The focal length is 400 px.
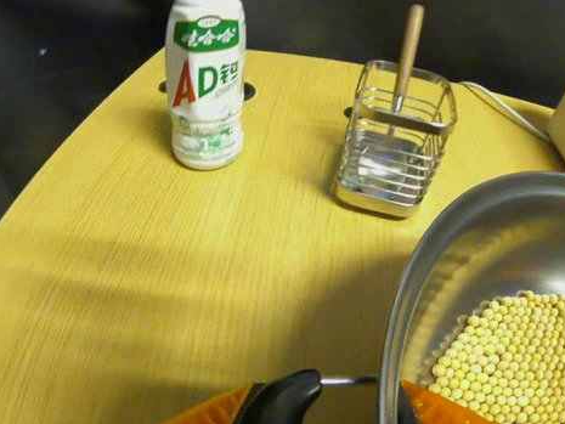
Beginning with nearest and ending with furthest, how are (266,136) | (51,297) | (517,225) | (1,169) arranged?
(517,225) < (51,297) < (266,136) < (1,169)

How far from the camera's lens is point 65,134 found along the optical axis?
639 millimetres

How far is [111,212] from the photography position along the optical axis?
0.274 metres

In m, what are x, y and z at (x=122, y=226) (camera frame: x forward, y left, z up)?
(0.266, 0.116, -0.012)

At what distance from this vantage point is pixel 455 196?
34.8 cm

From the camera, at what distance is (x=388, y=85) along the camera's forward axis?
32.1 cm

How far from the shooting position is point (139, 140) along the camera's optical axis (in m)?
0.340

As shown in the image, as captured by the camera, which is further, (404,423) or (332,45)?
(332,45)

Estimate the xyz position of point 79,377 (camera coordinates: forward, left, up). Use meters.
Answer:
(0.182, 0.118, -0.104)

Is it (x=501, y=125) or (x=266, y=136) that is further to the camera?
(x=501, y=125)

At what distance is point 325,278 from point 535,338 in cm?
14.0

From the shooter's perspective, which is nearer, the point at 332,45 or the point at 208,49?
the point at 208,49

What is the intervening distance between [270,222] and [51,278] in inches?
6.43

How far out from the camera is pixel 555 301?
0.191 m

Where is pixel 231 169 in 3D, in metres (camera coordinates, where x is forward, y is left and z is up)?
(0.326, 0.043, 0.040)

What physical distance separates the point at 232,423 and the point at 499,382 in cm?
13.6

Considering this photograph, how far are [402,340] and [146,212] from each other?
21.8 centimetres

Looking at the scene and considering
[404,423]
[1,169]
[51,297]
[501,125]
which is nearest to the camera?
[404,423]

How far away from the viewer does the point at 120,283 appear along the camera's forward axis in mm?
233

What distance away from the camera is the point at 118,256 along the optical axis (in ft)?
0.811

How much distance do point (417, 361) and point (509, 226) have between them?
3.62 inches

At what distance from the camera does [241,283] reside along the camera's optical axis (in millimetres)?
246

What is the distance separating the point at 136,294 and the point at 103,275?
28 millimetres
